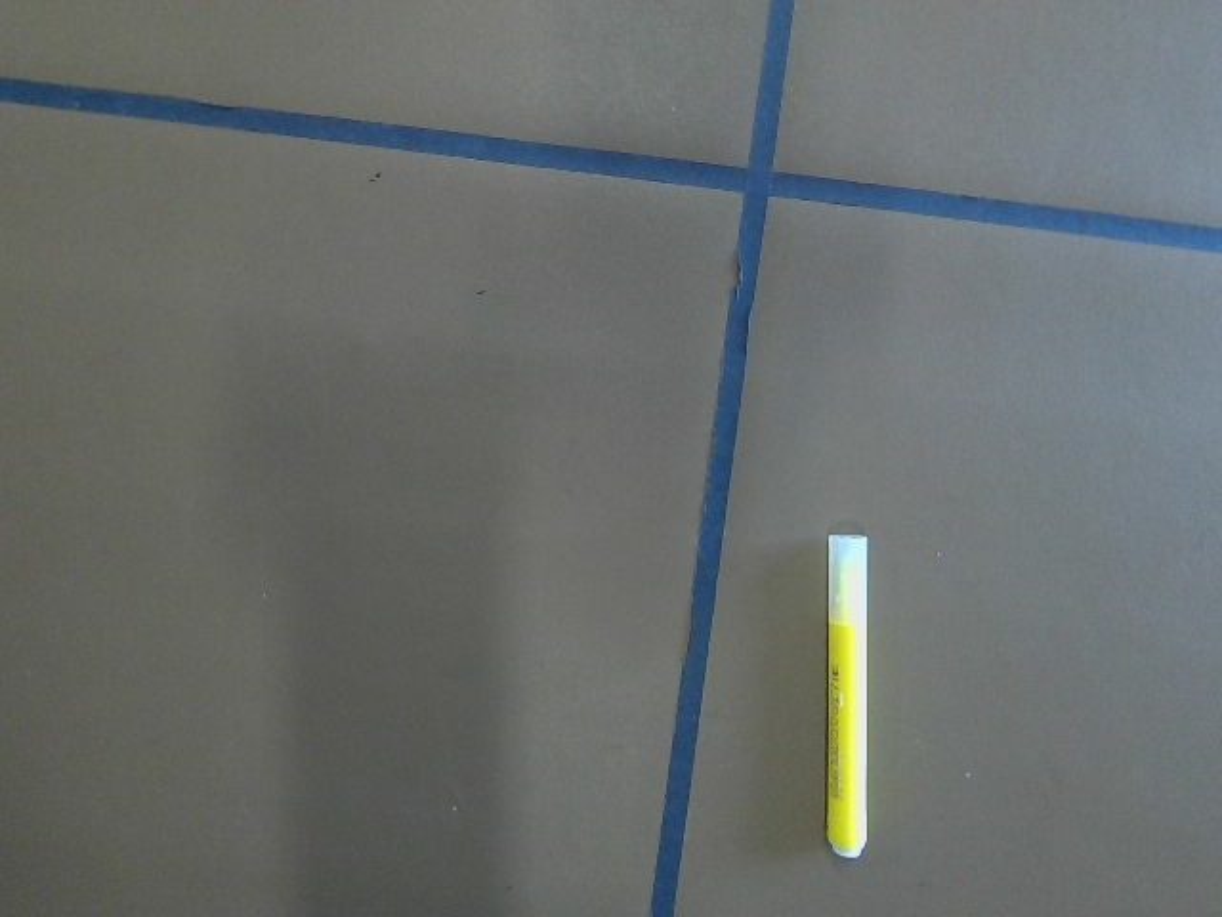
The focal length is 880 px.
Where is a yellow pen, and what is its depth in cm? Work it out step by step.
Pixel: (846, 549)
Opposite edges: (846, 856), (848, 535)
Size in pixels = sqrt((848 - 846)^2 + (856 - 535)^2) = 321 px
Actual size: about 13.4 cm
Depth = focal length * actual size / size in pixels = 880 * 13.4 / 321 = 36.7 cm
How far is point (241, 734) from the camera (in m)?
0.38
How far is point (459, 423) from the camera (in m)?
0.37
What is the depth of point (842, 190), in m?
0.37
